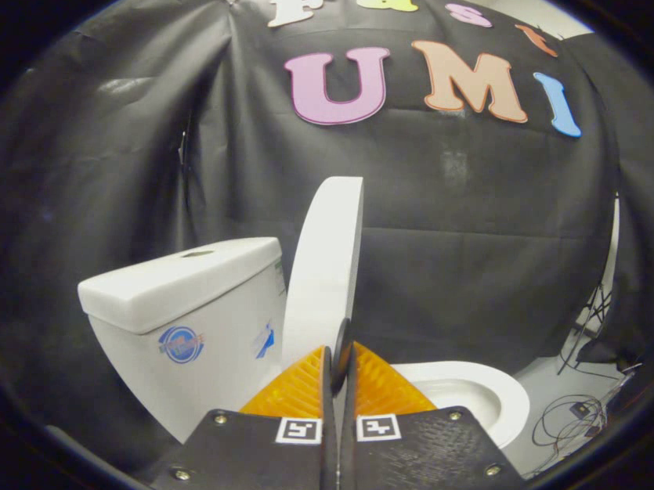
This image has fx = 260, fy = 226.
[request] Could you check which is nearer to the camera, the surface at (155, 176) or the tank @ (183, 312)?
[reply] The tank @ (183, 312).
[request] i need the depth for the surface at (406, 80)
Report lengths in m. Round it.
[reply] 0.57 m.
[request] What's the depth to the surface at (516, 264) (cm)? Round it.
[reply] 61 cm.
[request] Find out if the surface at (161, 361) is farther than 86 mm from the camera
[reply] Yes.
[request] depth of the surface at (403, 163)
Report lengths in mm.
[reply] 637 mm.
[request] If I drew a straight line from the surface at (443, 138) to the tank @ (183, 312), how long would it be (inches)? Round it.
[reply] 28 in.
